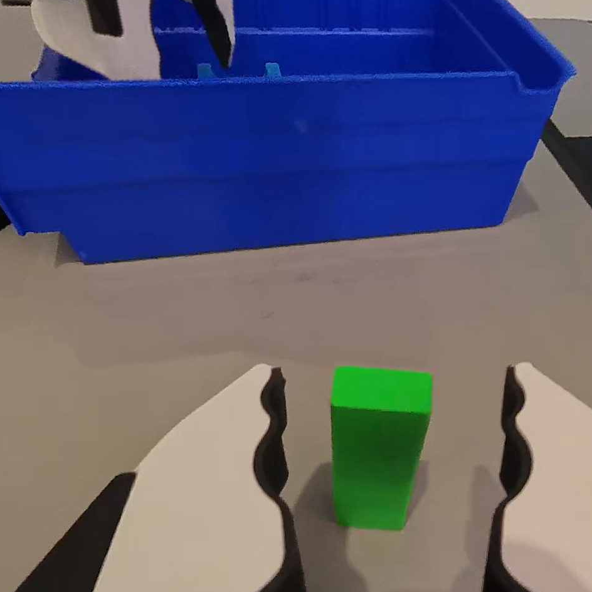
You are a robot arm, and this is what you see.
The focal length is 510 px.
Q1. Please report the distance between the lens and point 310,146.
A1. 0.288 m

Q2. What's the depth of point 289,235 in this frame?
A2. 0.332 m

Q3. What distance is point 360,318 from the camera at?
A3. 0.290 m

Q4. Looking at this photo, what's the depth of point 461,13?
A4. 0.398 m

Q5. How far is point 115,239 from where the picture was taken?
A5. 0.321 m

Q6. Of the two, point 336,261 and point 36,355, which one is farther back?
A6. Point 336,261

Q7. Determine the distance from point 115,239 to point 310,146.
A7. 0.122 m

